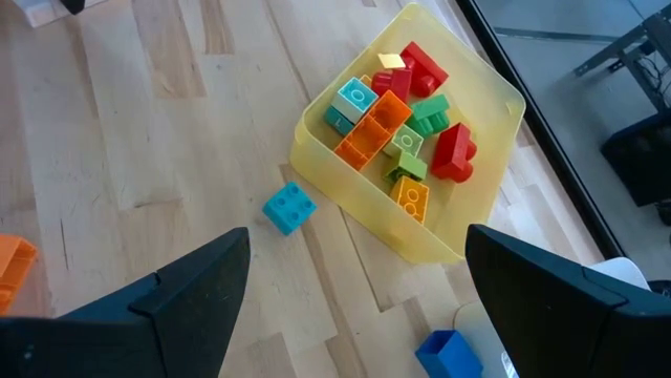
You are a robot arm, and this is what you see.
| the spot at <34, 192> camera distance | 23.4 cm |
| measured depth of the spot at <63, 123> | 25.8 cm |
| the spot at <21, 130> distance from viewpoint | 24.5 cm |
| the spot at <509, 336> ↔ the spot at <381, 145> distance | 24.7 cm |
| the spot at <144, 231> vs the spot at <509, 336> farther | the spot at <144, 231> |
| the spot at <318, 158> distance from viewpoint | 28.0 cm |
